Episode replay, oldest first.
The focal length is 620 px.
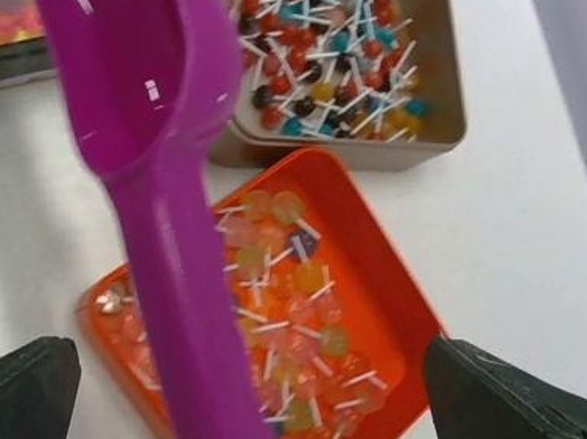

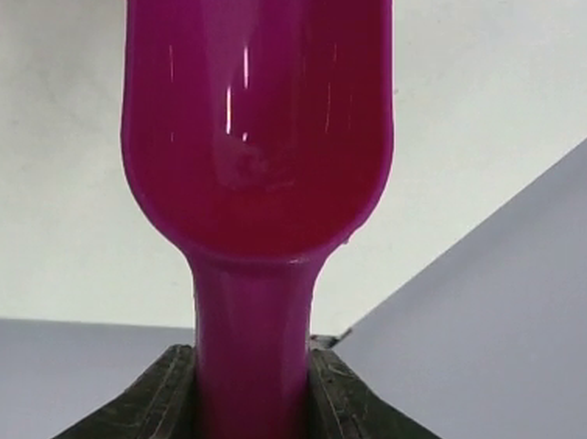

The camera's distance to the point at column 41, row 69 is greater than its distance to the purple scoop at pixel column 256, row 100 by 17.4 cm.
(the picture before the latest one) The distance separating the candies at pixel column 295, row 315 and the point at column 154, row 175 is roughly 26.9 cm.
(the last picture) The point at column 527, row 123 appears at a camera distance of 39.1 cm.
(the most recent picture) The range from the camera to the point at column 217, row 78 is 9.8 cm.
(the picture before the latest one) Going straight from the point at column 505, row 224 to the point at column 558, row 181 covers 8.0 cm.
